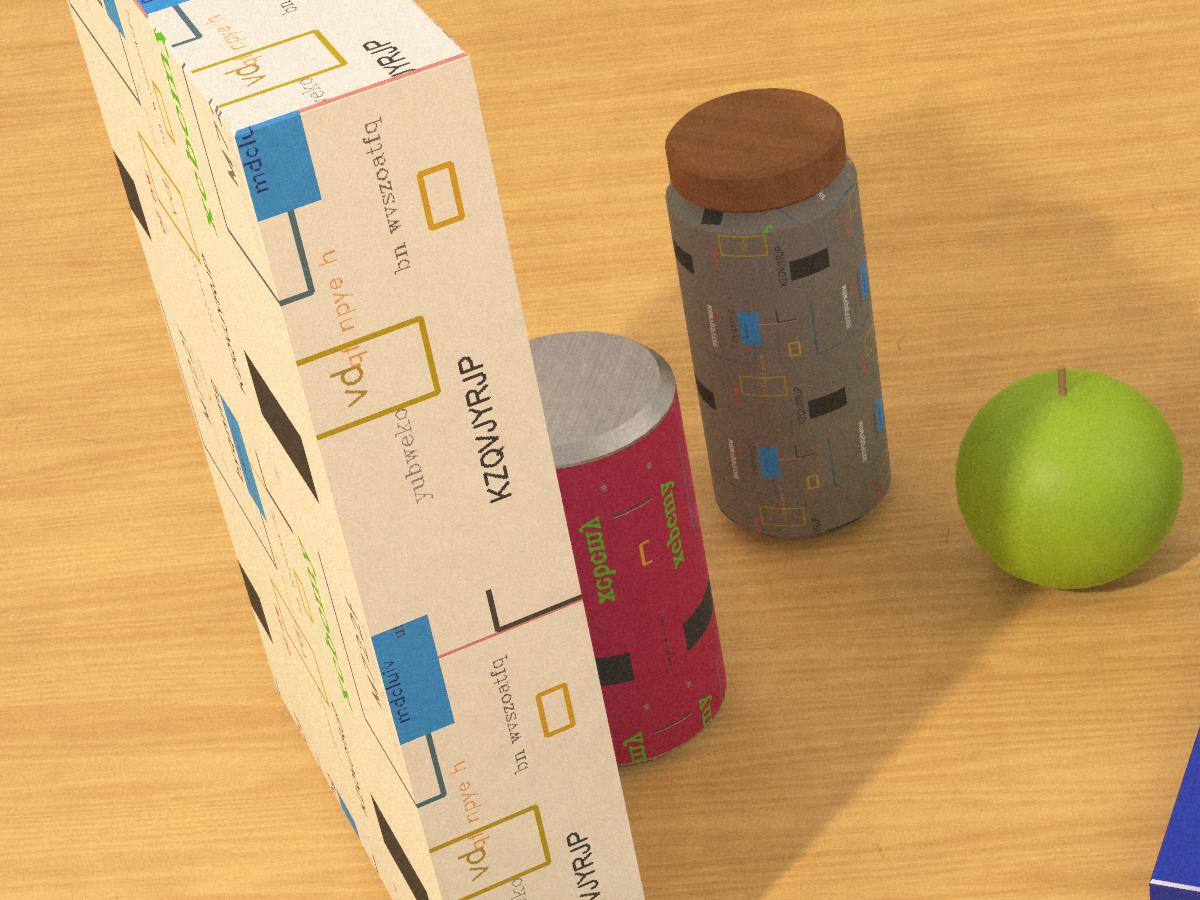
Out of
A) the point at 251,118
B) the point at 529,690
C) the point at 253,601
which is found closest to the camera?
the point at 251,118

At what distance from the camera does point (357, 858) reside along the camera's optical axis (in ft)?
2.531

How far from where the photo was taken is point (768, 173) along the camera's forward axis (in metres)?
0.779

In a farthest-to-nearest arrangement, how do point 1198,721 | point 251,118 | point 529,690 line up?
1. point 1198,721
2. point 529,690
3. point 251,118

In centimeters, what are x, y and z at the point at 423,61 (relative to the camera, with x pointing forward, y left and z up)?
(53.9, 3.7, 8.1)

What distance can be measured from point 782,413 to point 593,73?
37.9 centimetres

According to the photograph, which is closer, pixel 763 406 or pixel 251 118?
pixel 251 118

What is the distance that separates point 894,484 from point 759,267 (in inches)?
4.76

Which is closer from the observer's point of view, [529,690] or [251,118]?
[251,118]

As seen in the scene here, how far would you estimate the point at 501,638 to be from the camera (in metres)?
0.619

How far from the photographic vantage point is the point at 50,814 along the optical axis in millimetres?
810

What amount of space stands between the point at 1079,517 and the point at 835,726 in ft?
0.321

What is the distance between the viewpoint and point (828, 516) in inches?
33.52

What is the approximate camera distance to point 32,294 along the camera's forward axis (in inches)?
42.57

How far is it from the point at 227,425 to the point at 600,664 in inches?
5.24

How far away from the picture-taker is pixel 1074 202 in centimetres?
101.0

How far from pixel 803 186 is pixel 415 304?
0.249 m

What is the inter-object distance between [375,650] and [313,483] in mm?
42

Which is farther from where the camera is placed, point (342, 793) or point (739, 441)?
point (739, 441)

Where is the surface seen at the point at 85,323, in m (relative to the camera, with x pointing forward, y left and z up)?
(1.055, 0.211, 0.052)

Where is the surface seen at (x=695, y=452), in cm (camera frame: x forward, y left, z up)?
(91.4, -3.4, -0.1)

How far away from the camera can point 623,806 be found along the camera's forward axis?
26.10 inches

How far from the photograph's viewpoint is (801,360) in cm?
81.5
